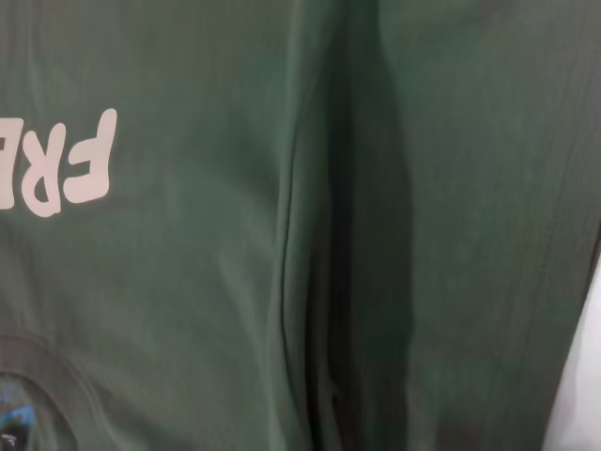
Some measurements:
- Check which of the spot at (90, 49) and the spot at (466, 31) is farther from the camera.
(A) the spot at (466, 31)
(B) the spot at (90, 49)
- B
- Compare the depth of the spot at (430, 425) and the spot at (252, 188). Which is farther?
(A) the spot at (430, 425)
(B) the spot at (252, 188)
- B
- Measured from the camera, is the spot at (530, 98) farther than the spot at (54, 117)?
(A) Yes
(B) No
- B
- How far away does the spot at (555, 331) sit from the point where this was shot?
(A) 8.9 centimetres
(B) 2.0 centimetres
(C) 4.2 centimetres
(D) 18.8 centimetres
- D
- If you measured straight from the spot at (430, 425) to the spot at (252, 188) with a ruler, what would you get?
(A) 11.7 centimetres
(B) 17.2 centimetres
(C) 8.0 centimetres
- A
- dist the spot at (530, 98) to the spot at (54, 117)?
(A) 24.6 centimetres
(B) 49.5 centimetres
- A
